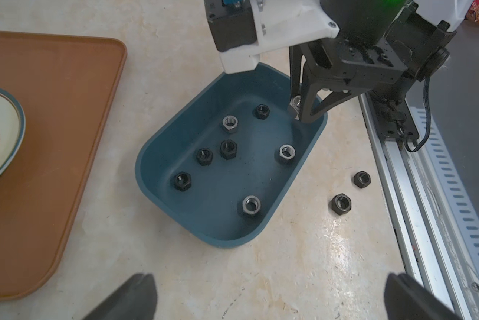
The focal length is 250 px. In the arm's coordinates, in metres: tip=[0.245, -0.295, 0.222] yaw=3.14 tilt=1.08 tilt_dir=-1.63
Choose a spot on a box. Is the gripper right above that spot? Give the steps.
Box: pixel (206, 208)
Spot straight below the gripper: (243, 310)
Error right in the picture ≈ -0.050 m
Error up in the picture ≈ 0.101 m
Picture right, in the arm's axes = (cos(yaw), sin(yaw)) = (cos(3.14), sin(3.14)) = (-1.000, 0.002)
Picture up, in the arm's axes = (-sin(yaw), cos(yaw)) = (-0.002, -1.000)
Move = error right × picture right + error up × picture up = -0.050 × (-1.000, 0.002) + 0.101 × (-0.002, -1.000) = (0.050, -0.101) m
Target = tip + move = (0.245, -0.295) + (0.050, -0.101) = (0.295, -0.396) m
Distance to move = √(0.050² + (-0.101)²) = 0.113 m
Lined up (within 0.02 m)? 0.113 ≥ 0.02, so no
